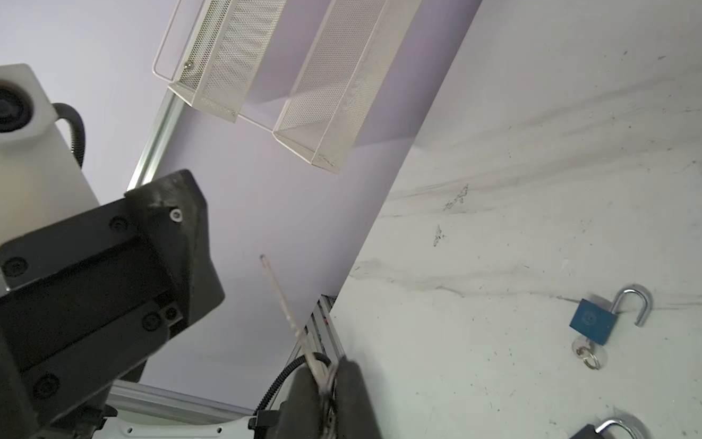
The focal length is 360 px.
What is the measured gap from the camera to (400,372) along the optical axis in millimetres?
483

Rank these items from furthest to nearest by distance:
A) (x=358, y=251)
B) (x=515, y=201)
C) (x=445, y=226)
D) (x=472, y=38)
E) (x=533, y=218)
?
(x=358, y=251)
(x=472, y=38)
(x=445, y=226)
(x=515, y=201)
(x=533, y=218)

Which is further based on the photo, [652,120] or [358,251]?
[358,251]

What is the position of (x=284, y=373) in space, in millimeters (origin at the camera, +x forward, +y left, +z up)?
(539, 99, -205)

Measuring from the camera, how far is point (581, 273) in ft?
1.085

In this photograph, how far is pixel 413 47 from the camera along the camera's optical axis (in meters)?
0.631

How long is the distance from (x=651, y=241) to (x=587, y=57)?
202 mm

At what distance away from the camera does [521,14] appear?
501 millimetres

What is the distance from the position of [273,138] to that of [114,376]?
19.76 inches

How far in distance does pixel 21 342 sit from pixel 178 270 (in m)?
0.058

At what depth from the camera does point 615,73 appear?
35.8 cm

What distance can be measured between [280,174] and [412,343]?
0.335m

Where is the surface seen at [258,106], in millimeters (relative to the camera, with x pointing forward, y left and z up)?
(570, 156, 178)

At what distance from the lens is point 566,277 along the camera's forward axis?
1.119 ft

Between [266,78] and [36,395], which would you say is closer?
[36,395]

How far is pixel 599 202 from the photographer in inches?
13.18

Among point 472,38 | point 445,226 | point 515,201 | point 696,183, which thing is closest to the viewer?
point 696,183

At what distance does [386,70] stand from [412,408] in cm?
40.8

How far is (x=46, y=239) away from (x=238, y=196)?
48.7cm

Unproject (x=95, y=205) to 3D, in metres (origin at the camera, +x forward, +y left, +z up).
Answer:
(0.173, 0.131, 0.007)

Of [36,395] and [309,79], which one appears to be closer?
[36,395]

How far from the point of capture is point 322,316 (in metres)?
0.718

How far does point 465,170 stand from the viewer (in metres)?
0.500
